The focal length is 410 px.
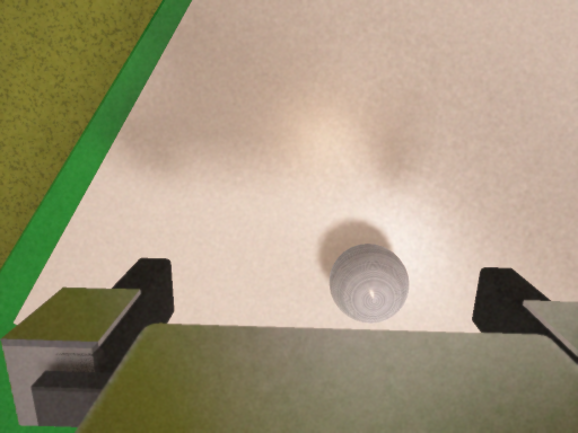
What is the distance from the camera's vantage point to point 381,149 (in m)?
0.21

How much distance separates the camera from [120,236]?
230mm

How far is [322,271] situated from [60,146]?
1041mm

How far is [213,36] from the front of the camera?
19.9 cm

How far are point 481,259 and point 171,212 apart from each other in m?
0.17

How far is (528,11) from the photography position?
0.620ft

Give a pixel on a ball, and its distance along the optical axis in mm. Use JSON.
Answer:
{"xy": [369, 283], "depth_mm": 188}

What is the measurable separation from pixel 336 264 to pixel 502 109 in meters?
0.11

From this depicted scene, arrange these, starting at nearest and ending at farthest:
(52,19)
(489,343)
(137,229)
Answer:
(489,343), (137,229), (52,19)

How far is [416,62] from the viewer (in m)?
0.20

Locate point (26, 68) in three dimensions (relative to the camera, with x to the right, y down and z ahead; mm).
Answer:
(-643, -364, 1002)

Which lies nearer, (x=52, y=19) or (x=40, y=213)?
(x=40, y=213)

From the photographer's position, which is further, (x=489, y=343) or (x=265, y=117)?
(x=265, y=117)

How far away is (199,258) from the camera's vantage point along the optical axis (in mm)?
231

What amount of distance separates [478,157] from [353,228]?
0.07 meters

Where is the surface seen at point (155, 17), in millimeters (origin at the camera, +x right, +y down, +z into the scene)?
(-65, -98, 200)

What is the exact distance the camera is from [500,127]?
0.20 meters

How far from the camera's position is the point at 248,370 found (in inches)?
2.48
